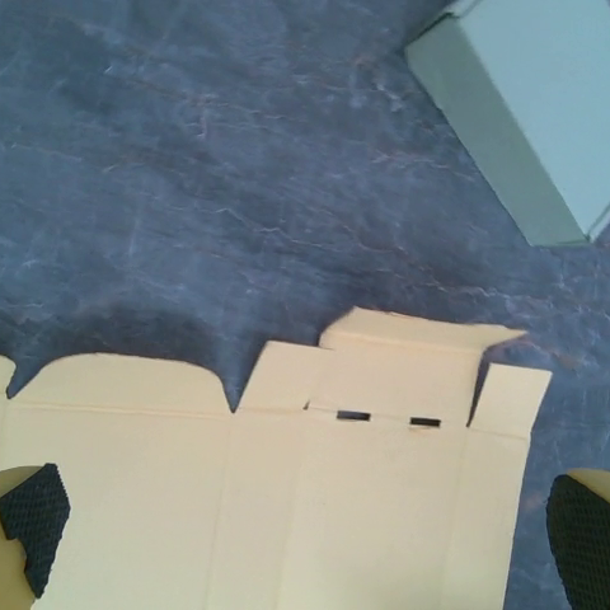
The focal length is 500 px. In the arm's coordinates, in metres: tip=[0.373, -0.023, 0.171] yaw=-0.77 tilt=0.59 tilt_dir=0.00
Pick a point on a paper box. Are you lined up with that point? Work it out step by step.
Paper box: at (539, 85)
Spot straight below the gripper: (174, 371)
Error right in the picture: about 0.192 m
Error up in the picture: about 0.141 m
Picture right, in the arm's axes = (cos(yaw), sin(yaw)) = (cos(-0.77), sin(-0.77)) = (0.718, -0.696)
Picture up, in the arm's axes = (-sin(yaw), cos(yaw)) = (0.696, 0.718)
Move = error right * picture right + error up * picture up = 0.192 * (0.718, -0.696) + 0.141 * (0.696, 0.718) = (0.236, -0.032) m
Goal = tip + move = (0.373, -0.023) + (0.236, -0.032) = (0.609, -0.055) m
Length of the move = sqrt(0.236^2 + (-0.032)^2) = 0.238 m
Lined up (within 0.02 m)? 0.238 >= 0.02, so no
